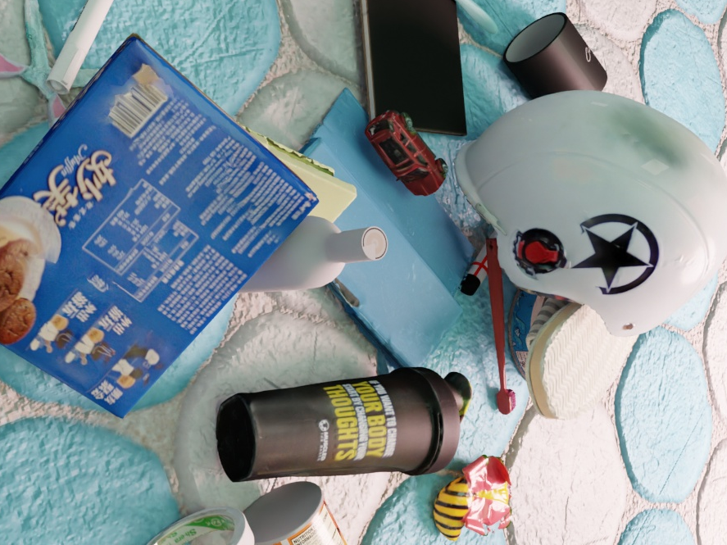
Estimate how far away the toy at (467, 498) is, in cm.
74.9
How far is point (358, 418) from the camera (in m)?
0.590
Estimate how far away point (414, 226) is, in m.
0.680
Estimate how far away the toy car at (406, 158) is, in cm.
69.9
